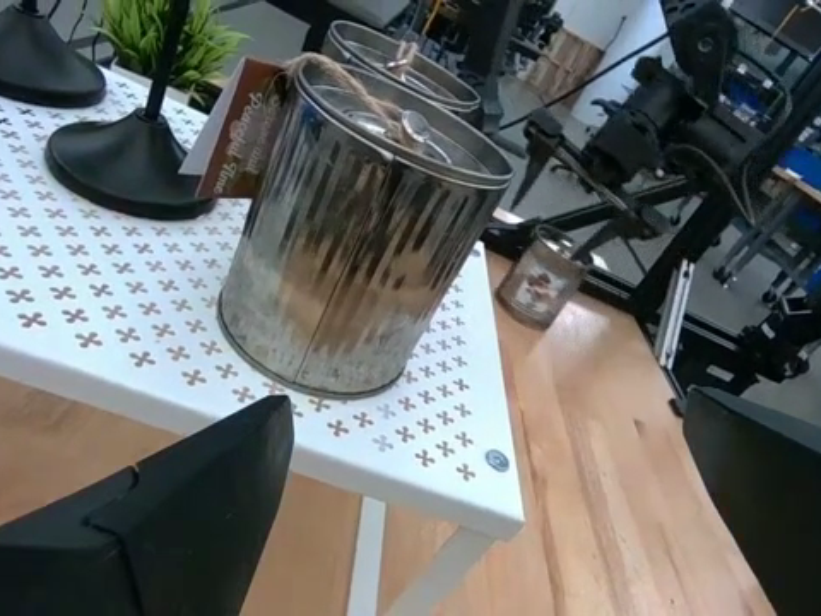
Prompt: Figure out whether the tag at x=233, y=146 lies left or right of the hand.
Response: left

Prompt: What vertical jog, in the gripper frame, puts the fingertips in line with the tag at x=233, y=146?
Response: up: 45 mm

